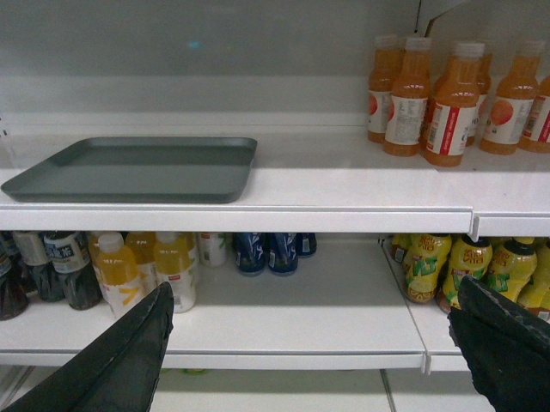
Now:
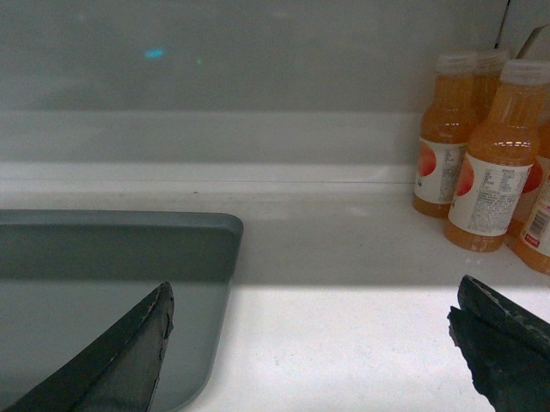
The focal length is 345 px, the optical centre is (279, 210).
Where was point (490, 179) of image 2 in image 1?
[402, 108]
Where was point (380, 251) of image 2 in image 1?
[341, 157]
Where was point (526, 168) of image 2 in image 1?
[421, 100]
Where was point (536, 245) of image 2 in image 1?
[432, 148]
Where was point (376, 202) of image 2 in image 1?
[344, 137]
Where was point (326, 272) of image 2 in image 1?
[307, 164]
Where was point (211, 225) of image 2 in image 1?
[237, 144]
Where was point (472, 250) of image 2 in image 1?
[398, 155]
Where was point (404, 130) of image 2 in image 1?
[361, 88]
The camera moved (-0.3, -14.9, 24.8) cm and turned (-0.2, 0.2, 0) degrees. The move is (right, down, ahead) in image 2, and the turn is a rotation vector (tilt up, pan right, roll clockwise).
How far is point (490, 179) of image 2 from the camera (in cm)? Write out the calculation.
Same point in image 1: (402, 108)
Lens distortion: small
With the camera's turn undone = (402, 108) rotated by (0.2, -0.2, 0) degrees = (401, 107)
Parallax in x = 401 - 490 = -89 px
Pixels from centre = 401 - 279 = 122 px
Depth = (focal length · move right - pixels from centre · move ahead) / parallax = (345 · (-0.3) - 122 · 24.8) / (-89) = (-103.5 - 3025.6) / (-89) = -3129.1 / (-89) = 35.2 cm
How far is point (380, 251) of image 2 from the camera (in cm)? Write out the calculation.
Same point in image 1: (341, 157)
Lens distortion: small
With the camera's turn undone = (341, 157) rotated by (0.2, -0.2, 0) degrees = (340, 156)
Parallax in y = 156 - 251 = -95 px
Pixels from centre = 156 - 210 = -54 px
Depth = (focal length · move down - pixels from centre · move ahead) / parallax = (345 · (-14.9) - (-54) · 24.8) / (-95) = (-5140.5 - (-1339.2)) / (-95) = -3801.3 / (-95) = 40.0 cm
